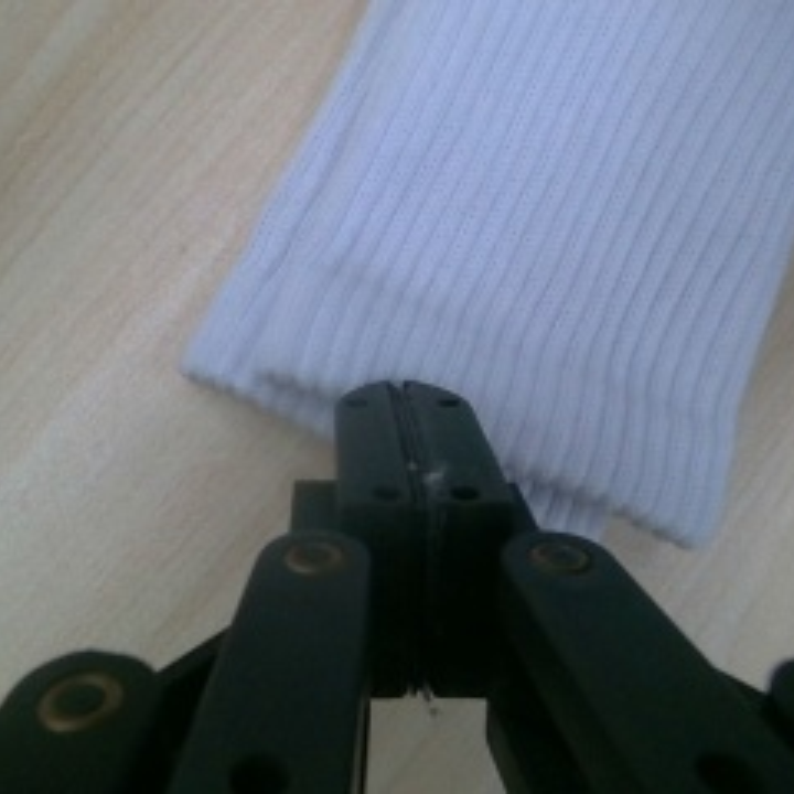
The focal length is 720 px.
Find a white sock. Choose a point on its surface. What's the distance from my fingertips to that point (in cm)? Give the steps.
Where the fingertips would meet: at (389, 445), depth ≈ 11.4 cm
White sock: at (521, 246), depth ≈ 11.0 cm
Ahead = object depth - fingertip depth = 11.0 - 11.4 = -0.4 cm
Right of the fingertips ≈ 2.0 cm
Down from the fingertips ≈ -3.1 cm
Total distance = √(ahead² + right² + down²) = √((-0.4)² + 2.0² + (-3.1)²) = 3.7 cm
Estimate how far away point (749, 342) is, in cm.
11.0
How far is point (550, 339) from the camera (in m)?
0.11
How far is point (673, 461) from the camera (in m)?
0.11
